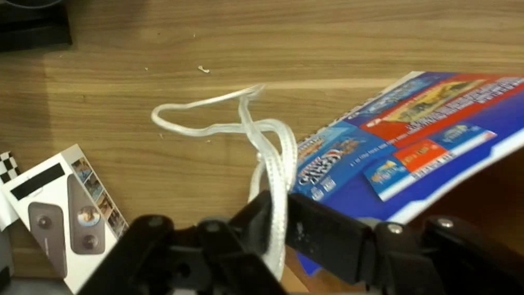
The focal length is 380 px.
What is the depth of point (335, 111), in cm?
54.3
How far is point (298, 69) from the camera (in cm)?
53.3
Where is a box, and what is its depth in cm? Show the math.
Pixel: (57, 195)
Endpoints: (36, 241), (108, 194)
Size in pixels = sqrt((108 - 36)**2 + (241 - 194)**2) = 86 px
Physical size ~ 12.3 cm
Depth = focal length * physical size / size in pixels = 380 * 12.3 / 86 = 54.3 cm
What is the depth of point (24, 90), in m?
0.568
